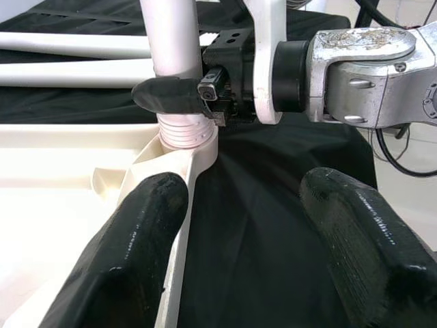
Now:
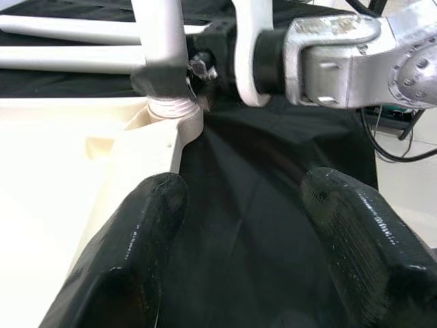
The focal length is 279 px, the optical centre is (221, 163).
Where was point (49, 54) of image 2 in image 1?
[42, 71]
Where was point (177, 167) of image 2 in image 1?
hidden
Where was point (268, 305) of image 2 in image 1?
[255, 315]
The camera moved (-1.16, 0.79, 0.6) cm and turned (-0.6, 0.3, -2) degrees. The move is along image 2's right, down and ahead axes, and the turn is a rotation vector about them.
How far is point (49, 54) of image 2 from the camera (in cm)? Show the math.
In image 1: (42, 71)
Lens distortion: small
With the camera's turn undone = (42, 71) rotated by (0.6, -0.3, 2) degrees = (43, 61)
Disparity in y = 61 - 54 = 7 px, too small to triangulate
Estimated depth ≈ 35.6 cm
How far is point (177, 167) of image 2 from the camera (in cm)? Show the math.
In image 1: hidden, so can't triangulate
Estimated depth ≈ 23.3 cm
